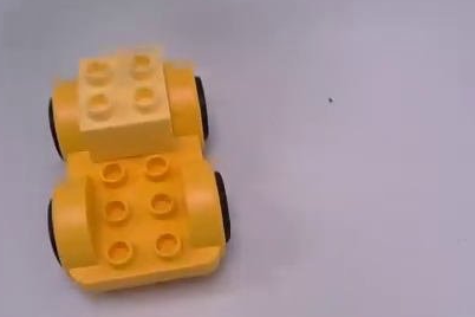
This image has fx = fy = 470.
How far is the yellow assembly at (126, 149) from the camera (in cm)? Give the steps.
Physical span: about 8.7 cm
Opposite edges: (110, 55), (149, 283)
Apparent span = sqrt((149 - 110)^2 + (283 - 55)^2) = 231 px
Distance = focal length * physical span / apparent span = 470 * 8.7 / 231 = 17.7 cm
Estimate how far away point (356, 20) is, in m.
0.240
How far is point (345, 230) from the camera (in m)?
0.181
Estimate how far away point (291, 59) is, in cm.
22.7
